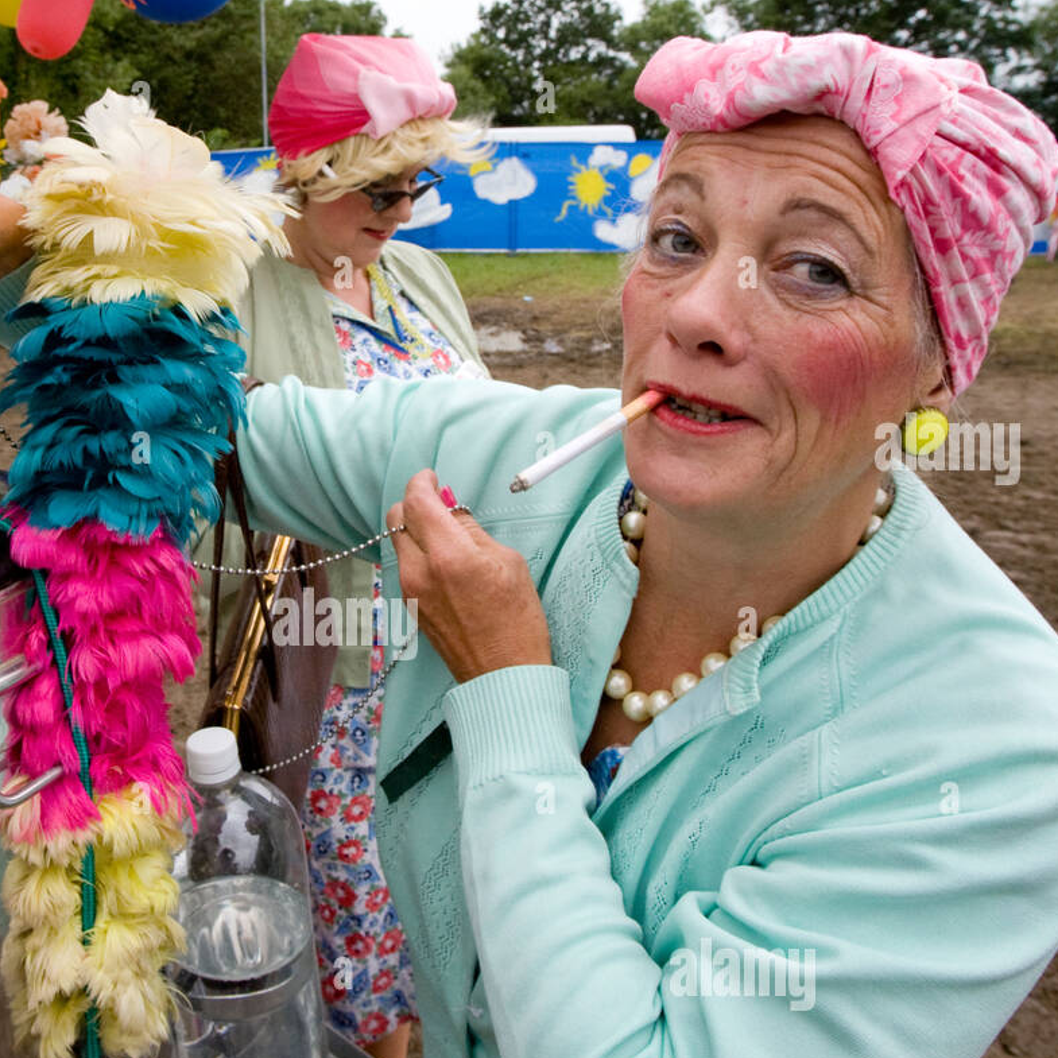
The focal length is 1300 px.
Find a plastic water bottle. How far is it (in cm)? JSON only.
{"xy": [252, 993], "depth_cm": 81.9}
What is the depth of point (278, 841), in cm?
90.1
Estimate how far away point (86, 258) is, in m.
0.609
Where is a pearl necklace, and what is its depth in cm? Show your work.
Location: (709, 662)
Opposite edges: (604, 692), (886, 485)
Size in pixels = √((886 - 604)² + (692 - 485)²) = 350 px
Actual size ≈ 20.5 cm
Depth = focal length · actual size / size in pixels = 1300 · 20.5 / 350 = 76.1 cm
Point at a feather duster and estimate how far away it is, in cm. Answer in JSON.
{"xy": [112, 561], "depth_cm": 61.7}
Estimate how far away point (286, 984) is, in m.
0.827
